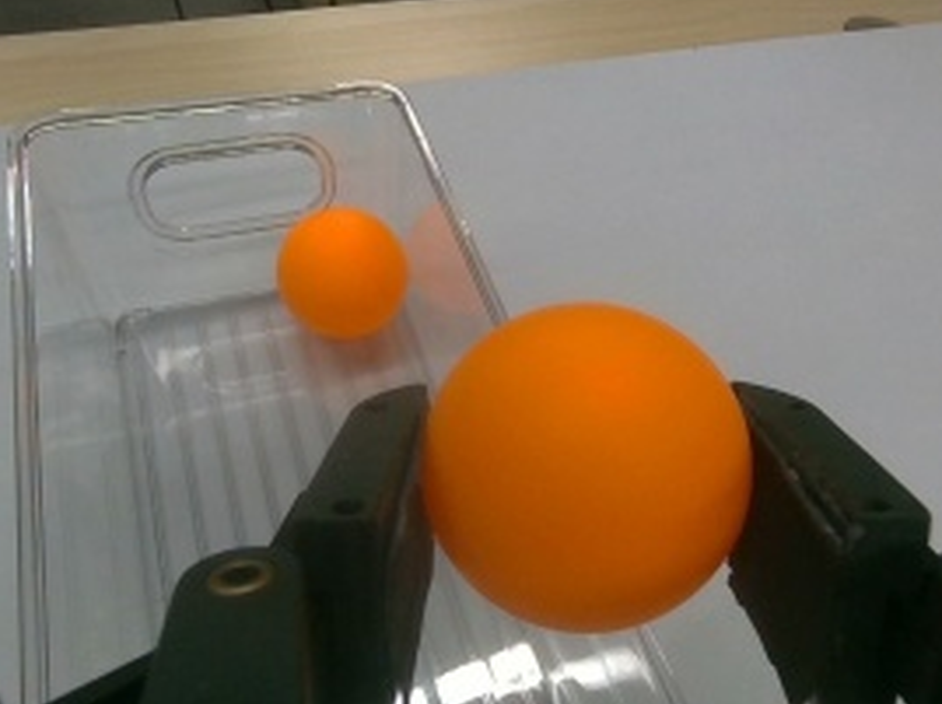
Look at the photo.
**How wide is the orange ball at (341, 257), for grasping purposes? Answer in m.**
Something like 0.039 m.

